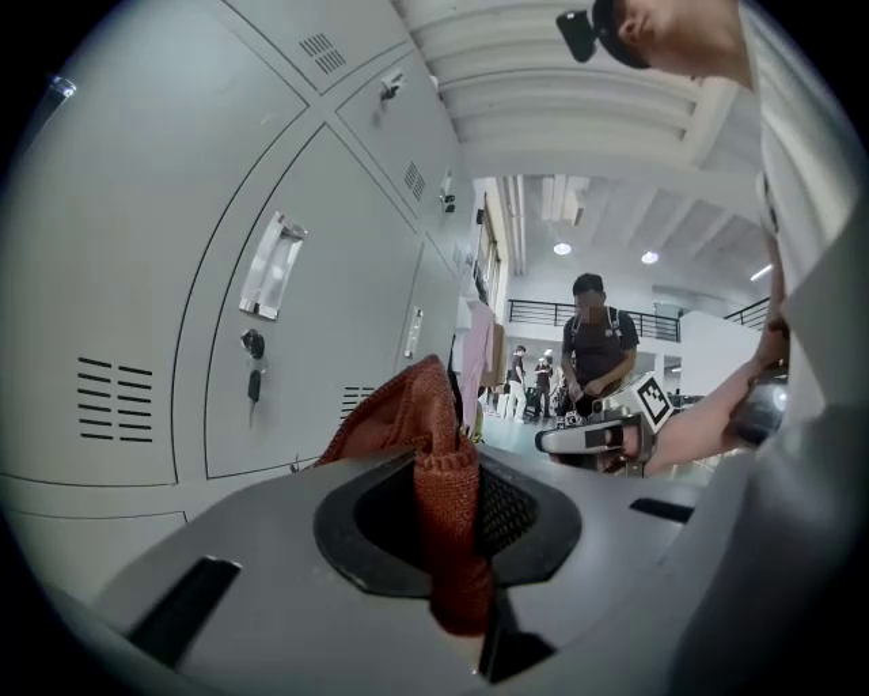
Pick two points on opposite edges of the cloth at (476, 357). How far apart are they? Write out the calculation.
Real span ≈ 89.8 cm
Opposite edges: (469, 428), (483, 304)
Span in pixels = √((483 - 469)² + (428 - 304)²) = 125 px
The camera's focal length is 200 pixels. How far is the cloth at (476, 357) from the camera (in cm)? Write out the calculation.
Depth = focal length × real span / span in pixels = 200 × 89.8 / 125 = 143.7 cm
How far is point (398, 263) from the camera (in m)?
0.356
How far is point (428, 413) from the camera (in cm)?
9.9
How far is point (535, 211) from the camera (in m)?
4.010
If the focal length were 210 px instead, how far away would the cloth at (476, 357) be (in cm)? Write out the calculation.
Depth = focal length × real span / span in pixels = 210 × 89.8 / 125 = 150.9 cm
